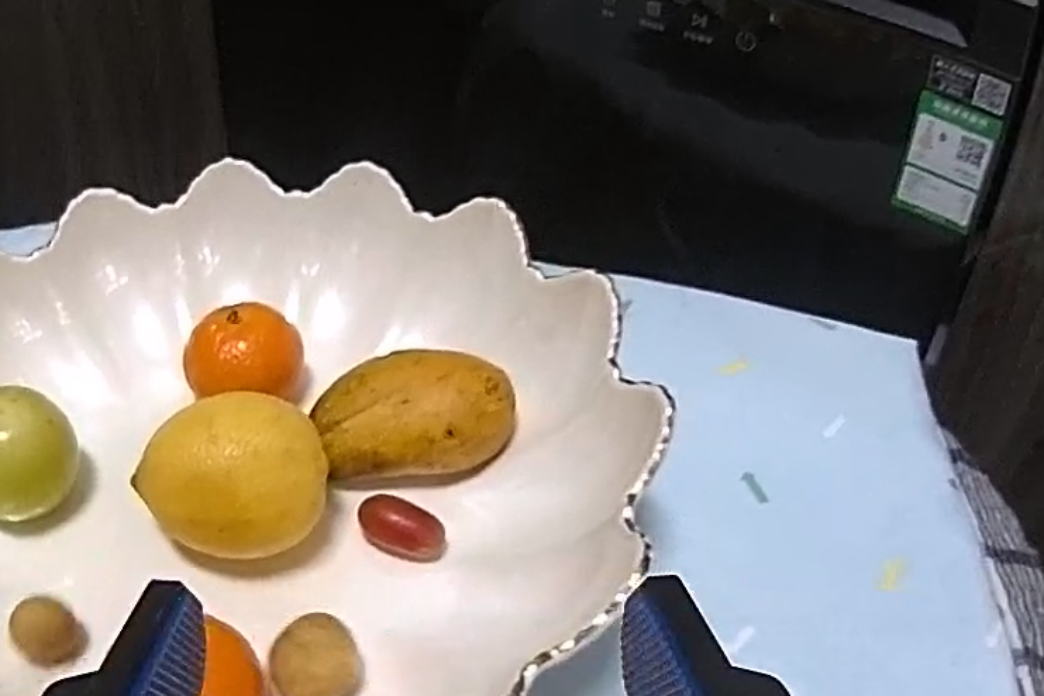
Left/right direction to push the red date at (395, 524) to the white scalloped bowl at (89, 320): left.
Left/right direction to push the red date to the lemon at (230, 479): left.
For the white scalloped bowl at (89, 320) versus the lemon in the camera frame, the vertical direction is up.
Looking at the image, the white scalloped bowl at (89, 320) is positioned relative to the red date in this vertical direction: up.
